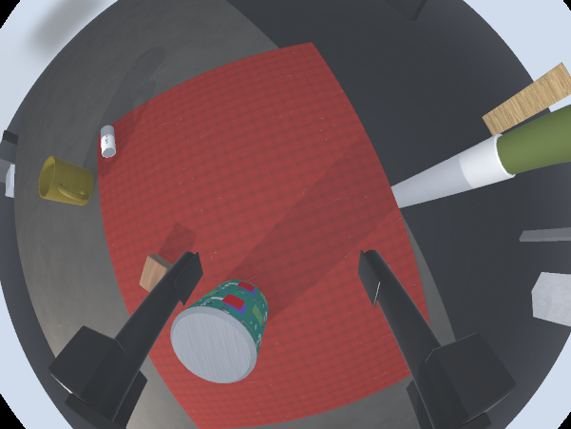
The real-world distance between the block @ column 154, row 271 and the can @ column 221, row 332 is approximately 14.8 centimeters.
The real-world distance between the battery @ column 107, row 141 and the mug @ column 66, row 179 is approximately 9.2 centimeters.
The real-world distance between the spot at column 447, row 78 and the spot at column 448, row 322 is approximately 180.6 centimeters.
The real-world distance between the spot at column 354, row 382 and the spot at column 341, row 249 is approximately 20.5 centimeters.
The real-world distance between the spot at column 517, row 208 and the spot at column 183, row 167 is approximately 213.2 centimeters.
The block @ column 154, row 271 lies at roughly 22.6 centimeters from the camera.
